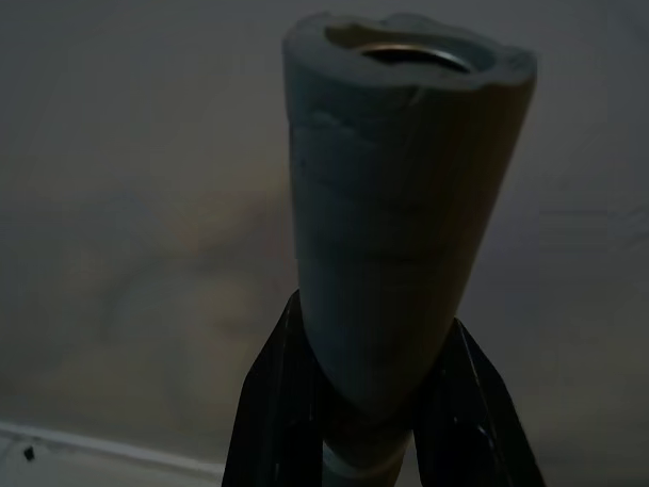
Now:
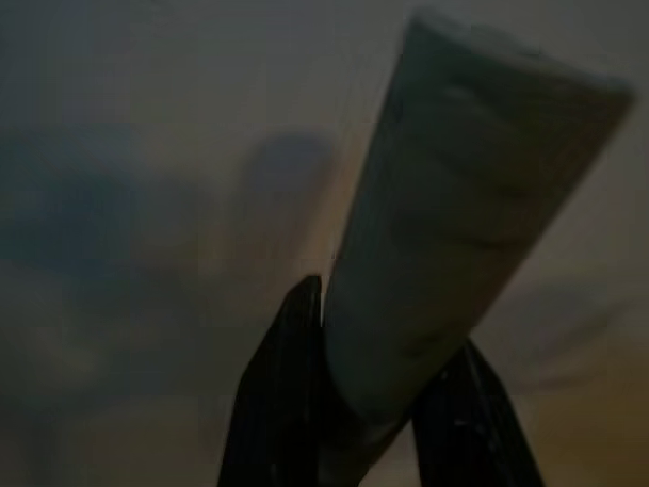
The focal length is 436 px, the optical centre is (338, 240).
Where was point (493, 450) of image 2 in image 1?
on the gripper
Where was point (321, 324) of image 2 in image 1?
on the gripper
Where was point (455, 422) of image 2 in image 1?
on the gripper
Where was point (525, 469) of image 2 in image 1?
on the gripper
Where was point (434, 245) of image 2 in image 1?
on the gripper
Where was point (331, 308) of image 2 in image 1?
on the gripper
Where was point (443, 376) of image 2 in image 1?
on the gripper
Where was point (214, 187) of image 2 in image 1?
out of view
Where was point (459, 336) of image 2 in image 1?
on the gripper
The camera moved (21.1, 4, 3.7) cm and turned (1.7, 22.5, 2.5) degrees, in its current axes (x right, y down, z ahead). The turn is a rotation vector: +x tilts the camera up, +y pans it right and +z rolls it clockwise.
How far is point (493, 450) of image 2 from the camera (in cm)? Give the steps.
In image 1: it moves with the camera, so can't triangulate
Estimated depth ≈ 6.3 cm
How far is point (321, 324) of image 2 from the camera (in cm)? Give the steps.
In image 1: it moves with the camera, so can't triangulate
Estimated depth ≈ 7.7 cm
